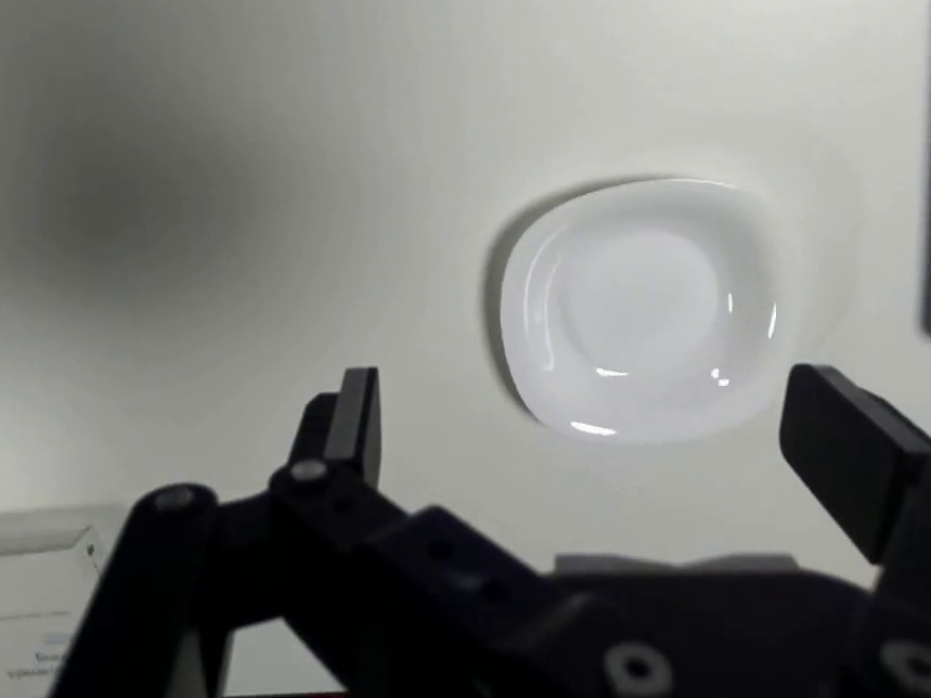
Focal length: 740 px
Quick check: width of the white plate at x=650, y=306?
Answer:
The white plate at x=650, y=306: about 9.2in.
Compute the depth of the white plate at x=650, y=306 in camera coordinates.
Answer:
Close to 22.7in.
